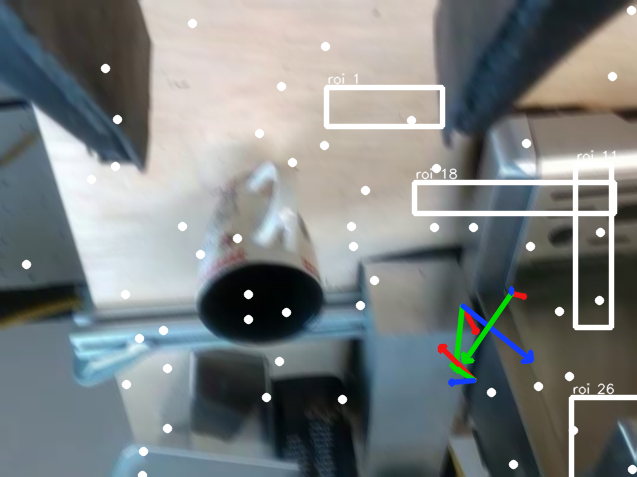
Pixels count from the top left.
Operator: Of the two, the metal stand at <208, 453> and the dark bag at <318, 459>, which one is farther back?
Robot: It's the dark bag.
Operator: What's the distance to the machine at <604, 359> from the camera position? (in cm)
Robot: Its depth is about 52.0 centimeters.
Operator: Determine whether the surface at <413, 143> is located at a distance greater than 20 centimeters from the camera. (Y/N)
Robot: Y.
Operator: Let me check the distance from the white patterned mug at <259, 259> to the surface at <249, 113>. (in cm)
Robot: Estimated: 10.5 centimeters.
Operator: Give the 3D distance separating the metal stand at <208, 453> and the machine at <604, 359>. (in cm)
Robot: Approximately 29.8 centimeters.
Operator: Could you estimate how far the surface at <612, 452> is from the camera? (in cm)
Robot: It's 35.4 centimeters away.
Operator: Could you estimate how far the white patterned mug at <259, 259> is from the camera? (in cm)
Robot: It's 43.5 centimeters away.
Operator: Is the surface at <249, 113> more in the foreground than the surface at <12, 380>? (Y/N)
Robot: Y.
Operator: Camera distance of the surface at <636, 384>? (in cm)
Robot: About 50.6 centimeters.
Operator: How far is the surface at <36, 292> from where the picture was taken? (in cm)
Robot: Around 171.5 centimeters.
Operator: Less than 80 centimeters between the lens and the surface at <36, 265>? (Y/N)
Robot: N.
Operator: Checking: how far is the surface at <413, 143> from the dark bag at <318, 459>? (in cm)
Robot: Roughly 29.7 centimeters.
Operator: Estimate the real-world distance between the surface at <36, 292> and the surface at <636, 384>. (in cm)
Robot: Around 150.1 centimeters.
